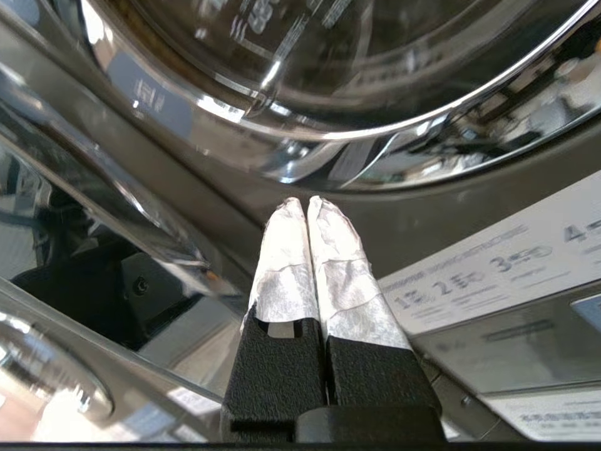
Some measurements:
How far is the surface at <513, 279> from me, looking through this camera? Round it.
39 centimetres
What's the distance to the surface at <159, 104> from the camera position? Round it.
41 centimetres
How much distance lies between the numbered instruction sticker at <521, 263> and the dryer door at <345, 124>, point to point? Round it.
20 centimetres
Now find how far the surface at <251, 139> is from the surface at <198, 95>. Round it.
7 centimetres
How far does the numbered instruction sticker at <521, 263> lie from the point of view of this shot? Round it.
38 centimetres
From the camera's point of view, is the dryer door at <345, 124> more than 20 centimetres away? Write 1 for yes and 0 for no.
1
